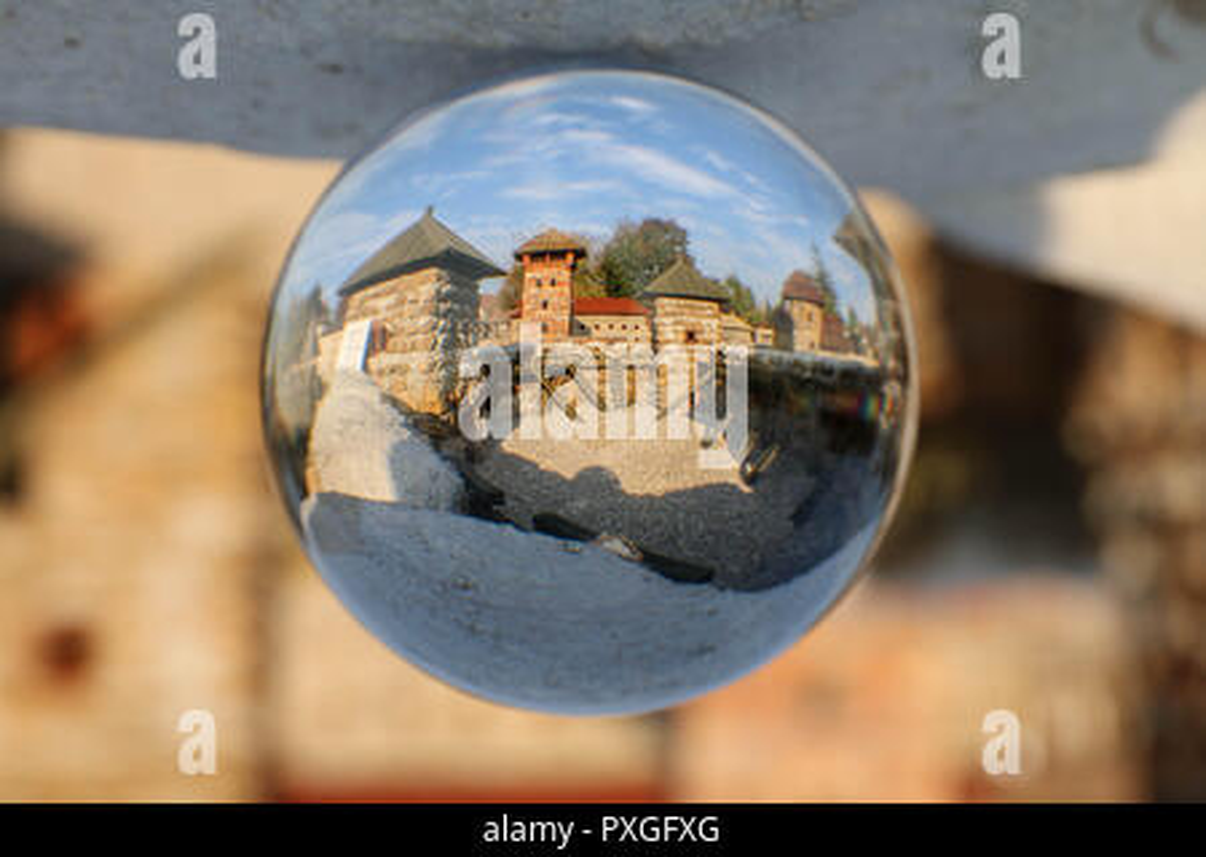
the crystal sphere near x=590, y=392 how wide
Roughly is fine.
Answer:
8 centimetres
